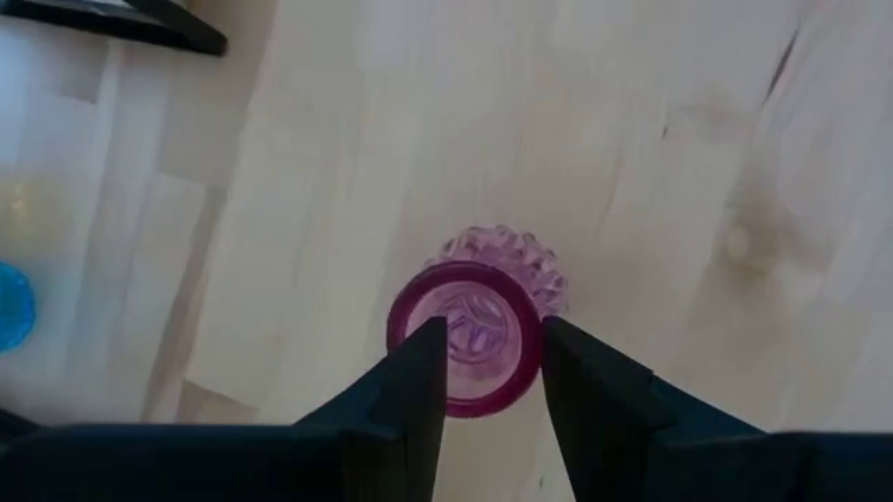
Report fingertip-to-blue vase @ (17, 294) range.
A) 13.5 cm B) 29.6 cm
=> B)
